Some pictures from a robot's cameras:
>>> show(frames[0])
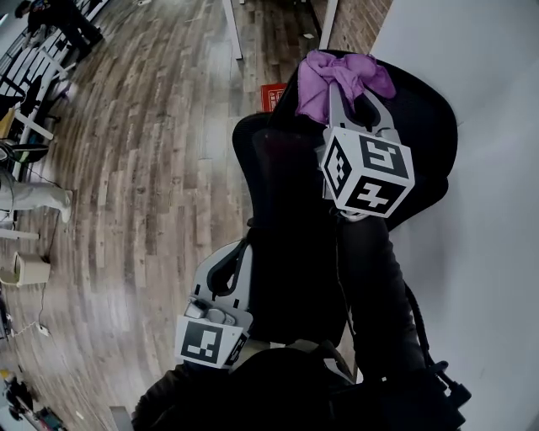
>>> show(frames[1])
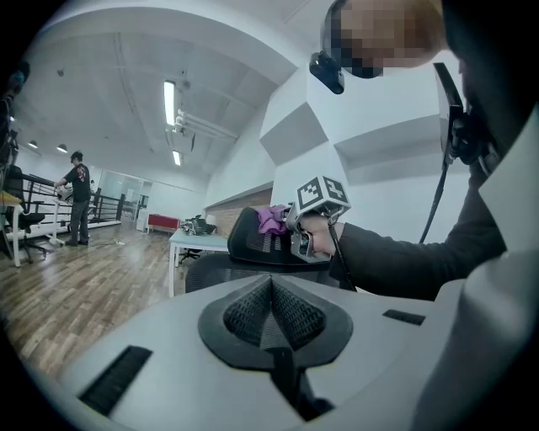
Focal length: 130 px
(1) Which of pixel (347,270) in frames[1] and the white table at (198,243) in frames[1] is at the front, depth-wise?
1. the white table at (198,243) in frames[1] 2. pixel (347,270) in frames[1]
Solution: 2
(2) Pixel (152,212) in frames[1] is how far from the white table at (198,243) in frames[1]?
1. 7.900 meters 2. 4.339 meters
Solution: 2
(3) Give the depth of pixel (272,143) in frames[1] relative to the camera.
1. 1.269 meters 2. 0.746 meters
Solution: 2
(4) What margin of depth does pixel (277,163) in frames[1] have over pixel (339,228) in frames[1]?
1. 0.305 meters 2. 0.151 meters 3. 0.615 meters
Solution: 3
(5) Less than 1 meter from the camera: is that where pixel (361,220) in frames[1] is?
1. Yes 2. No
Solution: 1
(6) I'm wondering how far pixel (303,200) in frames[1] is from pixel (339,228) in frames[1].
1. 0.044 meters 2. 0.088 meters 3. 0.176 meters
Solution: 2
